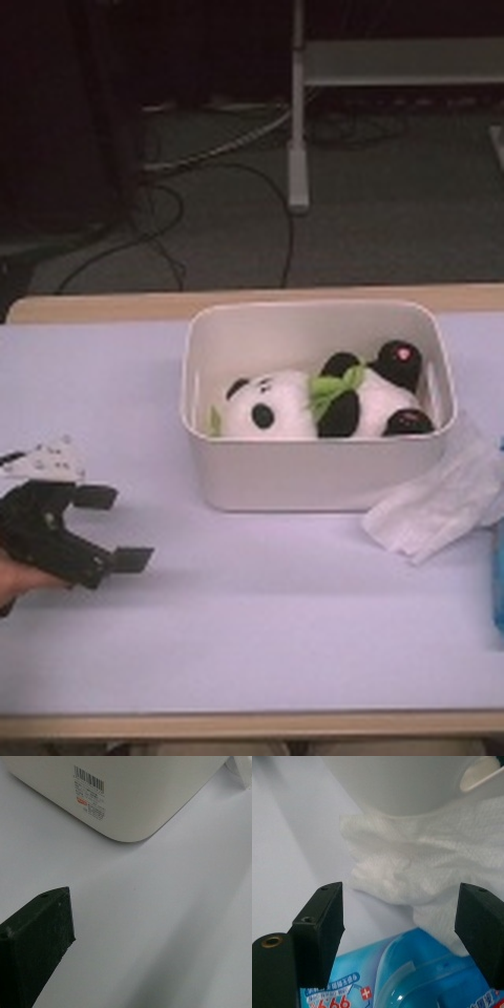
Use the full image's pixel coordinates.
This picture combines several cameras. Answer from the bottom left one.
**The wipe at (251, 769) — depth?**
Somewhere near 26.6 centimetres.

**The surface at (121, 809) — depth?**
Somewhere near 16.0 centimetres.

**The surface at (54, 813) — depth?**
Somewhere near 21.8 centimetres.

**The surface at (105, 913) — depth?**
Somewhere near 17.1 centimetres.

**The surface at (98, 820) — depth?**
Somewhere near 18.2 centimetres.

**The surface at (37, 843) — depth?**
Somewhere near 19.8 centimetres.

